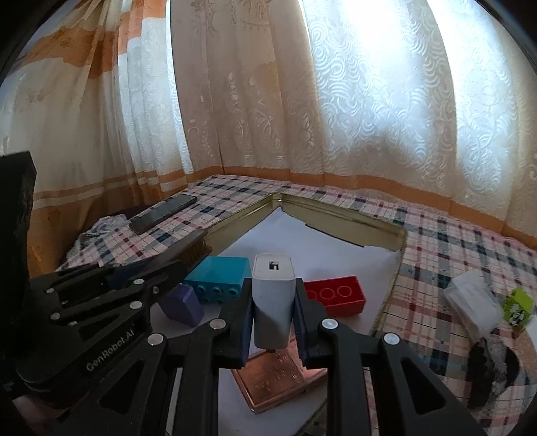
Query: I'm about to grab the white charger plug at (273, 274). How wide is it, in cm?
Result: approximately 1.9 cm
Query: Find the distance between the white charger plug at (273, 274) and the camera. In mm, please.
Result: approximately 99 mm
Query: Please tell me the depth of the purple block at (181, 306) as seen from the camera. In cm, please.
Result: approximately 15.7 cm
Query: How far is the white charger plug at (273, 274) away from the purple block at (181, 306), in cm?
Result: approximately 10.6 cm
